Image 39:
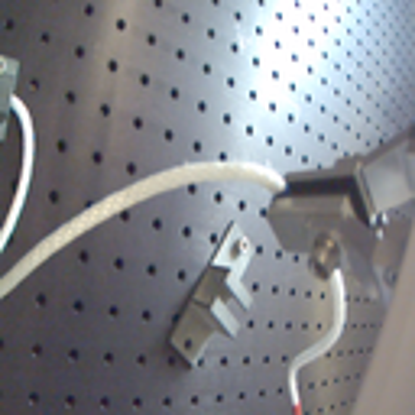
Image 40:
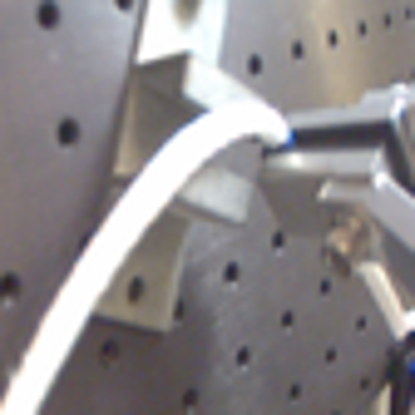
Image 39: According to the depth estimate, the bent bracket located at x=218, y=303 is 23.1 centimetres from the camera.
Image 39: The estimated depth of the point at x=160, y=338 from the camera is 23.6 centimetres.
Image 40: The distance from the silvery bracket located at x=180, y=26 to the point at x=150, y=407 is 8.8 centimetres.
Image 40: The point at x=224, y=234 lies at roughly 17.3 centimetres from the camera.
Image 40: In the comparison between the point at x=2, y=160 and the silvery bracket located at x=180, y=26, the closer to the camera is the point at x=2, y=160.
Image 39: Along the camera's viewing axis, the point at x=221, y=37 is 26.8 centimetres out.
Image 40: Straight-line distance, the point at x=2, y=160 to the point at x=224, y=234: 7.8 centimetres.
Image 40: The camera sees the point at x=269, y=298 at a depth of 18.9 centimetres.
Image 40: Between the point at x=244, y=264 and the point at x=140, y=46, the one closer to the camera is the point at x=140, y=46.
